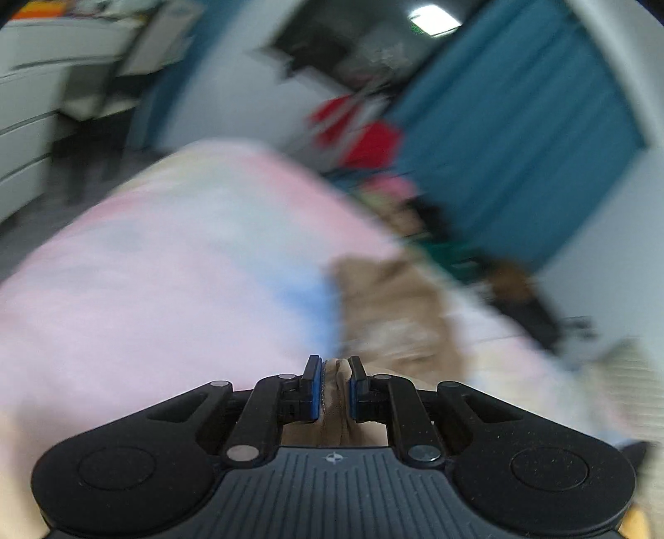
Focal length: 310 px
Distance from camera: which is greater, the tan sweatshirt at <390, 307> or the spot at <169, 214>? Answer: The tan sweatshirt at <390, 307>
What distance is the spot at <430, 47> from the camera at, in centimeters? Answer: 130.2 centimeters
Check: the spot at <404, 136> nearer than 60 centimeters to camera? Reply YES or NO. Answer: NO
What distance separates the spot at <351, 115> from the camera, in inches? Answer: 42.1 inches
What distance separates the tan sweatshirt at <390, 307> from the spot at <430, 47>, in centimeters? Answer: 173.4 centimeters
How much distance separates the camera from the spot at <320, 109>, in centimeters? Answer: 123.0 centimeters
